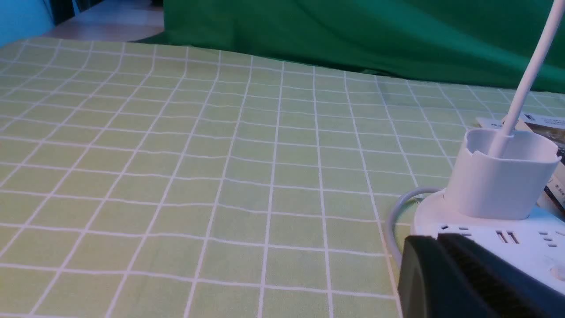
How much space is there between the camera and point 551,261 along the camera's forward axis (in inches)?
11.18

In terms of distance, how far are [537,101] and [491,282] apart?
1.950 feet

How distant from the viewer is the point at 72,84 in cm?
54.5

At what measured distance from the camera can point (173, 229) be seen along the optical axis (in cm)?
32.9

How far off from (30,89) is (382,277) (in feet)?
1.635

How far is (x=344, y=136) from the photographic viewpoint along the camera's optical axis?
469 millimetres

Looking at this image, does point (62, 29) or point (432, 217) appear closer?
point (432, 217)

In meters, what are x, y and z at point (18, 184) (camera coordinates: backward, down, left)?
(-0.365, 0.019, 0.242)

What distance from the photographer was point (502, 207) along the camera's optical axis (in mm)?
314

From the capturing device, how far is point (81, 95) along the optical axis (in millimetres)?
519

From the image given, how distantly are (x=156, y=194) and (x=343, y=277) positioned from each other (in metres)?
0.184

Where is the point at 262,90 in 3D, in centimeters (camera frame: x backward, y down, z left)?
(-56.0, -10.3, 3.1)

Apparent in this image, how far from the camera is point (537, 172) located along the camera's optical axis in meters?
0.295

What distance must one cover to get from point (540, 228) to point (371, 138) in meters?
0.201

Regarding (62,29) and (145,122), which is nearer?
(145,122)

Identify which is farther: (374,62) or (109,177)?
(374,62)

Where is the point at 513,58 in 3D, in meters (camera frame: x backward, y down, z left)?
(-0.595, -0.156, -0.340)

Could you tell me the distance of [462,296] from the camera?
3.52 inches

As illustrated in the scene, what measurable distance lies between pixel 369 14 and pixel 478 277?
21.79 inches

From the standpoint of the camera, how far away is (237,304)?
274 mm

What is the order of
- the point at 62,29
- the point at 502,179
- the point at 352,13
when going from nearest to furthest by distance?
the point at 502,179 < the point at 352,13 < the point at 62,29

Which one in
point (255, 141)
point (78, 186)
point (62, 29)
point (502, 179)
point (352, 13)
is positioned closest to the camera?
point (502, 179)

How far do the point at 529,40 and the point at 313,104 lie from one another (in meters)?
0.336
